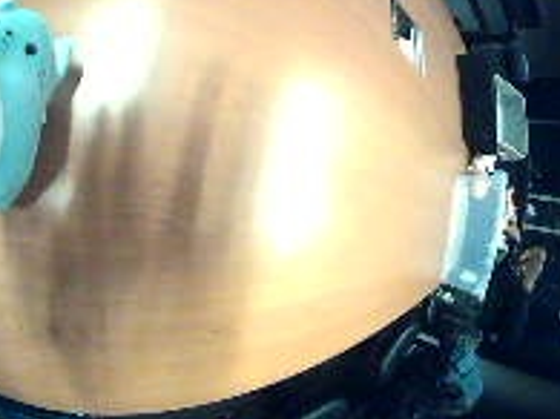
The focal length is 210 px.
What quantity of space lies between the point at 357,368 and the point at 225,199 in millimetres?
2117

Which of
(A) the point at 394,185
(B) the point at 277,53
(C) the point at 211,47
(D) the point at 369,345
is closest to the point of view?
(C) the point at 211,47

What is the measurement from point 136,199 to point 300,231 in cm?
17.2

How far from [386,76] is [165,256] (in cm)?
42.3

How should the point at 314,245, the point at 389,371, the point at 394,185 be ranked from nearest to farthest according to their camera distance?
the point at 314,245 < the point at 394,185 < the point at 389,371

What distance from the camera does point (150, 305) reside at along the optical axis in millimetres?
166

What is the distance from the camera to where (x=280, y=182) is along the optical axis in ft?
0.74

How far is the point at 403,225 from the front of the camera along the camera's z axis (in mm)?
411

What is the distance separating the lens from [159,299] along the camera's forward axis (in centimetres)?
17.0

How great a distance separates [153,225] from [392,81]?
428mm

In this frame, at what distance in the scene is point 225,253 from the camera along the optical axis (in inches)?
7.94

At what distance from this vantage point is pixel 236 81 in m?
0.18

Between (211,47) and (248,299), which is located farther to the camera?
(248,299)

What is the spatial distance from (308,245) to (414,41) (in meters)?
0.56

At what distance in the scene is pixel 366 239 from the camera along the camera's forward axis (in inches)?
13.14

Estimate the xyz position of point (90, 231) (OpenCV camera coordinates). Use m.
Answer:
(-0.147, 0.017, 0.132)

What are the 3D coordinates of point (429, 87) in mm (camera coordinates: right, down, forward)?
(387, -316, 440)

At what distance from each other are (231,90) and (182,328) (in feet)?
0.76

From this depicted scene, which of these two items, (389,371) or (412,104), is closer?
(412,104)

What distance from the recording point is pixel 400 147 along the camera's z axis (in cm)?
36.5

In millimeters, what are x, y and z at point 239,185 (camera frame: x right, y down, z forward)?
(-38, -23, 201)

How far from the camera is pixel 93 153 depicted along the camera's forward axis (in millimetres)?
127

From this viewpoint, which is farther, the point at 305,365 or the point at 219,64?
the point at 305,365
